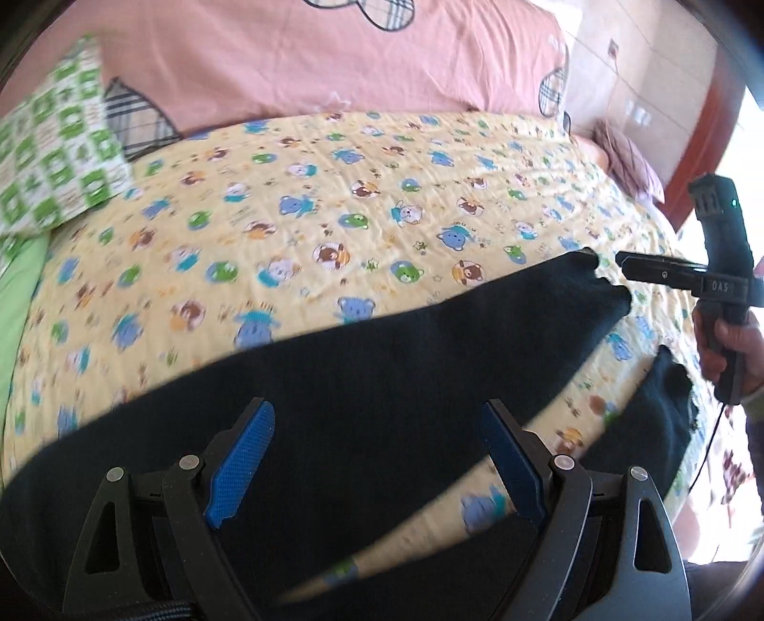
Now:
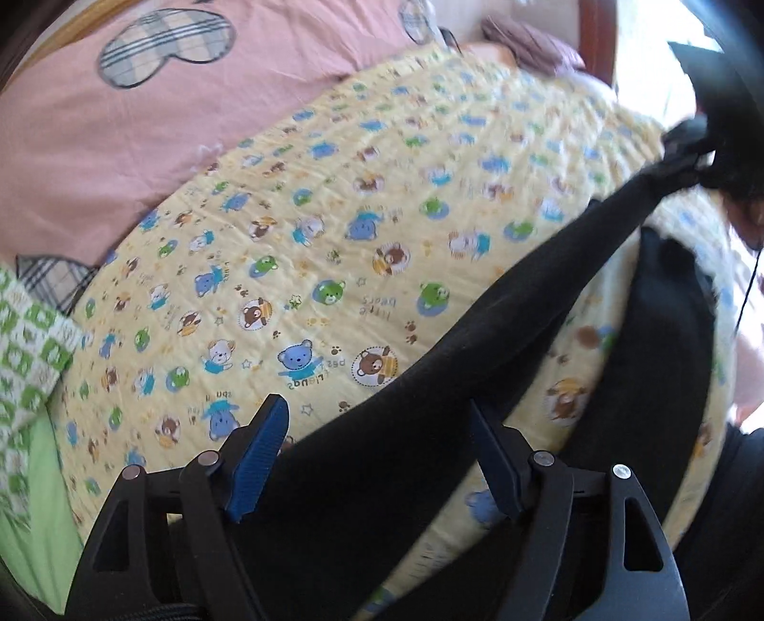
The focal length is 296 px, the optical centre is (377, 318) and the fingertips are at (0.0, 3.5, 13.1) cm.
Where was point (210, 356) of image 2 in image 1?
[269, 267]
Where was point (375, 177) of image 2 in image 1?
[476, 204]
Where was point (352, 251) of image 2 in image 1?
[438, 250]
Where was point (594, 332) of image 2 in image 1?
[603, 403]
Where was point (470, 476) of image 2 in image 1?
[471, 476]
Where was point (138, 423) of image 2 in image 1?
[154, 293]
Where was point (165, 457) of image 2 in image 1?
[169, 339]
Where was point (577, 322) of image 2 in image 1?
[593, 390]
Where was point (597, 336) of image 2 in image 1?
[604, 407]
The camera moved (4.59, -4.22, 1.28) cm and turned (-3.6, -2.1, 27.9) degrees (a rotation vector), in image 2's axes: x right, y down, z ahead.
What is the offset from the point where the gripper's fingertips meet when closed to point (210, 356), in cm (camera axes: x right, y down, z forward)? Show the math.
In image 1: (269, 267)
Lens distortion: too large to triangulate
Depth ≈ 21.2 cm
Right of the camera ≈ -13.6 cm
Down from the camera ≈ 3.0 cm
From the fingertips = (right, down, depth) − fingertips = (-13.6, 3.0, 21.2) − (0.0, 3.5, 13.1) = (-13.6, -0.5, 8.1) cm
Between the fingers? no
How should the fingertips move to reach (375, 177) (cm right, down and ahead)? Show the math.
In image 1: (476, 204)
Lens distortion: too large to triangulate
Depth ≈ 27.5 cm
Right of the camera ≈ -0.2 cm
Down from the camera ≈ -14.3 cm
From the fingertips = (right, down, depth) − fingertips = (-0.2, -14.3, 27.5) − (0.0, 3.5, 13.1) = (-0.2, -17.8, 14.4) cm
Between the fingers? no
